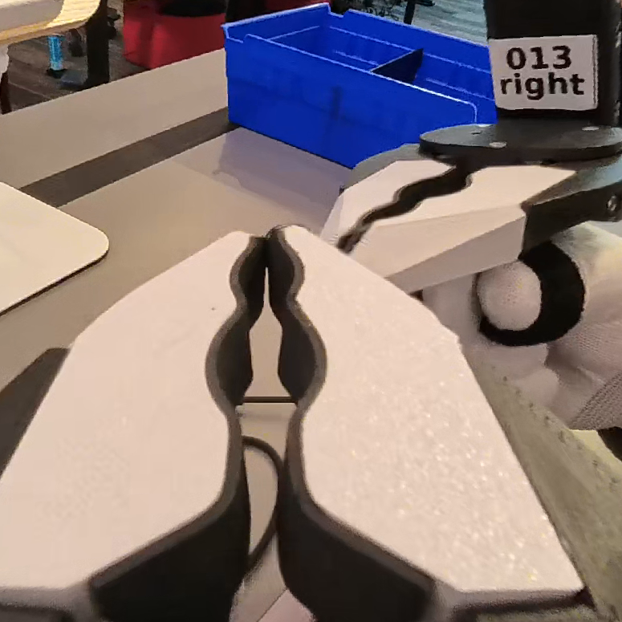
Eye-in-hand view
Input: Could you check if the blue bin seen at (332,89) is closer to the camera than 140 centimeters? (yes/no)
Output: yes
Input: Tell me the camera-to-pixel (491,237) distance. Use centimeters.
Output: approx. 17.4 centimeters
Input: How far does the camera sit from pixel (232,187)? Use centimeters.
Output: approx. 59.5 centimeters
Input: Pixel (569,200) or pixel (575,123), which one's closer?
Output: pixel (569,200)
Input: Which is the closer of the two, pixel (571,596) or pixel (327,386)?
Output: pixel (571,596)
